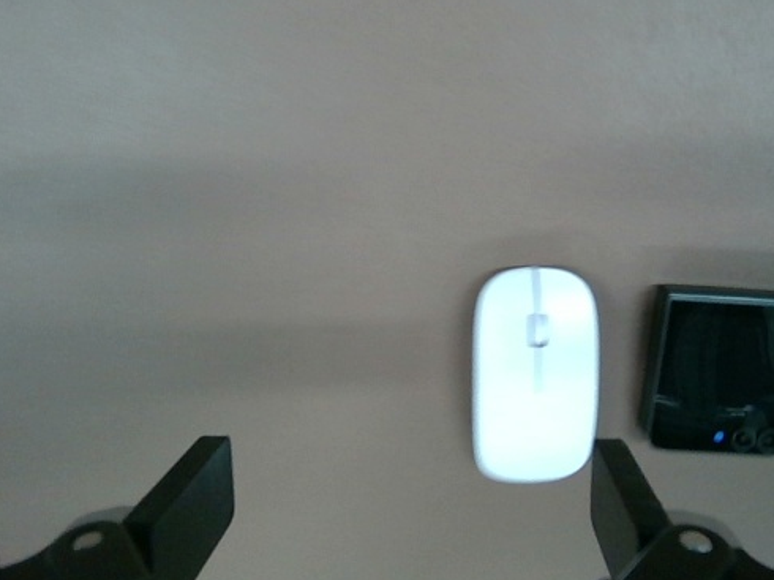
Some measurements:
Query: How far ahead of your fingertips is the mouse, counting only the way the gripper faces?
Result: 5.0 in
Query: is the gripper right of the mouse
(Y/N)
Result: N
